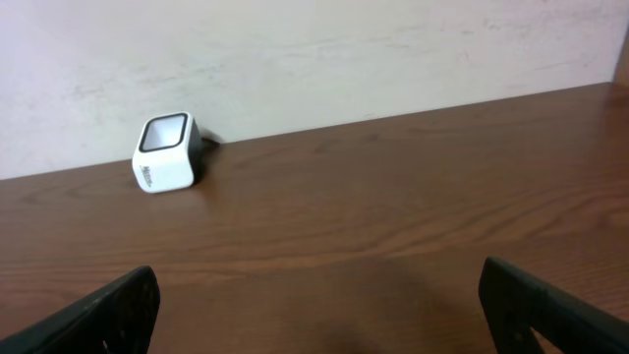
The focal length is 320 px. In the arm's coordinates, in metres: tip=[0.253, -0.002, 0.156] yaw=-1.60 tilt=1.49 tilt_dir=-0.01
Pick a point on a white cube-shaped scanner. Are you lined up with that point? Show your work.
White cube-shaped scanner: at (169, 150)
Spot straight below the gripper: below the picture
Error right in the picture ≈ -0.232 m
Error up in the picture ≈ 0.359 m
Picture right, in the arm's axes = (cos(yaw), sin(yaw)) = (cos(-1.60), sin(-1.60)) = (-0.029, -1.000)
Picture up, in the arm's axes = (-sin(yaw), cos(yaw)) = (1.000, -0.029)
Move = error right * picture right + error up * picture up = -0.232 * (-0.029, -1.000) + 0.359 * (1.000, -0.029) = (0.366, 0.222) m
Goal = tip + move = (0.253, -0.002) + (0.366, 0.222) = (0.619, 0.220) m
Length of the move = sqrt(0.366^2 + 0.222^2) = 0.428 m
Lined up (within 0.02 m)? 0.428 >= 0.02, so no
